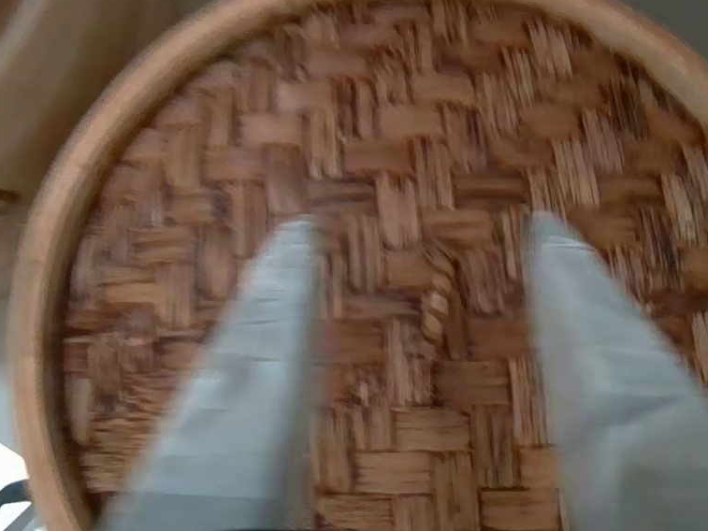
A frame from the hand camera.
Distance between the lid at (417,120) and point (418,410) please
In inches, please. Straight line: 3.8 in.
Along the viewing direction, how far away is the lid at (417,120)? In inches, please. I'd estimate 8.2 in.
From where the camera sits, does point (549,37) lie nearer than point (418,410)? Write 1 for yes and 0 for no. 0
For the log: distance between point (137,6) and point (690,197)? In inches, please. Just about 10.5 in.
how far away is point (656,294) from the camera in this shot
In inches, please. That's 7.5 in.
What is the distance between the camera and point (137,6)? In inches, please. Approximately 11.8 in.
